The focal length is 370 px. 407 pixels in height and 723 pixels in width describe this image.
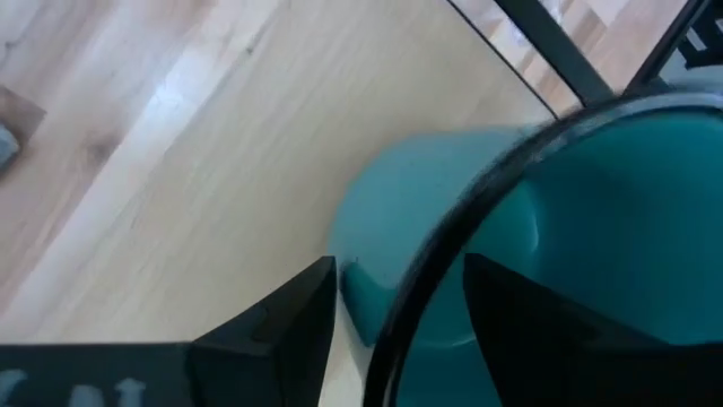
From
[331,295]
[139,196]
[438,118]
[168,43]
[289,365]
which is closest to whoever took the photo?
[289,365]

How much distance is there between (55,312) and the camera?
0.261 metres

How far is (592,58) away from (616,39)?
0.103 ft

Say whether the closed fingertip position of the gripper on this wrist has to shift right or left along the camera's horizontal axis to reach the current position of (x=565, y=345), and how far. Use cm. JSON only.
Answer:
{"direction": "right", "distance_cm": 2.3}

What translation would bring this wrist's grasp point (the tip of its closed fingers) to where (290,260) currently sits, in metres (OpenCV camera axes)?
(-0.040, 0.002, 0.036)

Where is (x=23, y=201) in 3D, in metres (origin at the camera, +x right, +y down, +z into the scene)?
(-0.230, -0.004, 0.244)

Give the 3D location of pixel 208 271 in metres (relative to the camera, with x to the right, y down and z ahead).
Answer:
(-0.060, 0.025, 0.139)

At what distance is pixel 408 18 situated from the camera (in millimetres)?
140

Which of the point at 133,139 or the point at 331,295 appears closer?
the point at 331,295

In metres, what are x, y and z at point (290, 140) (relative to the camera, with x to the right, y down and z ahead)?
(-0.028, -0.025, 0.137)

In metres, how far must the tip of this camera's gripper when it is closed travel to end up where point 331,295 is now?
0.025

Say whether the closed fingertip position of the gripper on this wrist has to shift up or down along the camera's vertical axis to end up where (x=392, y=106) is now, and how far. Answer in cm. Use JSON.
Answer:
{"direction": "up", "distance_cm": 5.9}

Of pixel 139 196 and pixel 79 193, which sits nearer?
pixel 139 196

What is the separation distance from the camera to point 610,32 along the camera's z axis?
33.7 cm

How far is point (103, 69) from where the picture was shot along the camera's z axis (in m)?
0.242

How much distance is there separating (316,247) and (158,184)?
0.062 metres

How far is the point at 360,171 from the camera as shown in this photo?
14.6 centimetres

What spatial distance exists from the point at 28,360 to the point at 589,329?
0.250ft

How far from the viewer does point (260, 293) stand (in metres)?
0.145

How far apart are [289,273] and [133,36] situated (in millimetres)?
211

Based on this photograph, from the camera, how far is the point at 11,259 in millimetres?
248

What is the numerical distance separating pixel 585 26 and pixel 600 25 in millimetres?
17

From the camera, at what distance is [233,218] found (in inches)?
5.41

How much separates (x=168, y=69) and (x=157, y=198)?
0.542ft

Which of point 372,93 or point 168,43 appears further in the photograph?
point 168,43

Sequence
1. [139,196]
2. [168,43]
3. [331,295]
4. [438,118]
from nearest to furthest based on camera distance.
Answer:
[331,295] < [139,196] < [438,118] < [168,43]

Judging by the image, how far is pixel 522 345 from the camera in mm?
74
